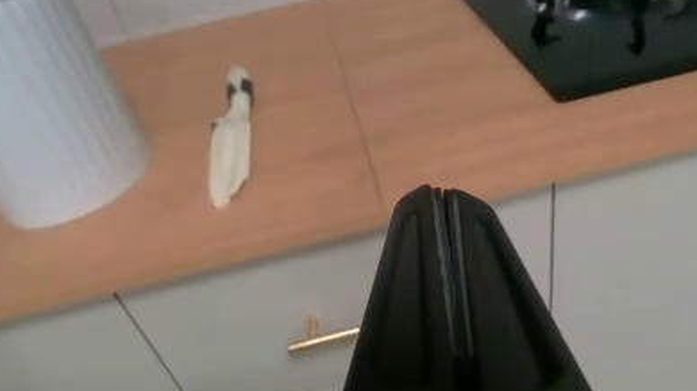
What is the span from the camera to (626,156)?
17.68 inches

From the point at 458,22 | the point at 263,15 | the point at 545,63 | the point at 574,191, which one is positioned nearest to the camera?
the point at 574,191

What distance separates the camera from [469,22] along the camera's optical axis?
0.72 metres

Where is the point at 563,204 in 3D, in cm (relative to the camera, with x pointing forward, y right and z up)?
(47.4, 17.9, -0.8)

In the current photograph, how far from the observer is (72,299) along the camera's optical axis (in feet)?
1.50

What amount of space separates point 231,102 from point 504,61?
0.29 meters

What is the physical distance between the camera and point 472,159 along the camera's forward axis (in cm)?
48.1

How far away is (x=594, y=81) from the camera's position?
0.54 m

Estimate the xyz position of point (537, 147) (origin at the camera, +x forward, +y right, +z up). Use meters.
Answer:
(0.476, 0.156, 0.039)

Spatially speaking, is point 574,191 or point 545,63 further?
point 545,63

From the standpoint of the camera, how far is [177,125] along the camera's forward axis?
64.1cm

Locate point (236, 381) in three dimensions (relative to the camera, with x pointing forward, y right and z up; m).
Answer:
(0.571, -0.107, -0.181)

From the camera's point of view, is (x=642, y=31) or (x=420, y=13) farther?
(x=420, y=13)

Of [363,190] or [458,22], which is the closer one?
[363,190]

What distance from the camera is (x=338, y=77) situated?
65.9 cm

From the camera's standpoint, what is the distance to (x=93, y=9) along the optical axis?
897mm

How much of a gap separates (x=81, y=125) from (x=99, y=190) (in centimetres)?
5.8

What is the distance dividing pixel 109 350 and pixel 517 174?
0.37 m

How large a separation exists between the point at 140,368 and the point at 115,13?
0.58 m

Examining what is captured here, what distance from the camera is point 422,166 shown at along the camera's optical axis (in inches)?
19.14

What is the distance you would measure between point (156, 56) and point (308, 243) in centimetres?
49.7

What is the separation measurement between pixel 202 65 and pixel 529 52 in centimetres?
41.0

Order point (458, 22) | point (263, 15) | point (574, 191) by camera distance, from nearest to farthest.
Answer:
point (574, 191)
point (458, 22)
point (263, 15)
